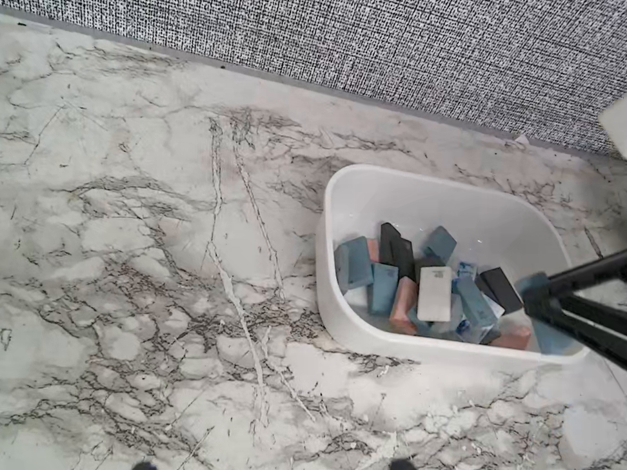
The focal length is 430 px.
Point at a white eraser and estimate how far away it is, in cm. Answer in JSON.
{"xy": [435, 274], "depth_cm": 36.8}
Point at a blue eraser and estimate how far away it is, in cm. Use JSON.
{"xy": [383, 272], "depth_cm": 39.7}
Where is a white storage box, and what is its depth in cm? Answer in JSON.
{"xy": [504, 235], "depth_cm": 44.8}
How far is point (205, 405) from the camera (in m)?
0.323
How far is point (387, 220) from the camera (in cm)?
44.5
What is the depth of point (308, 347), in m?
0.367
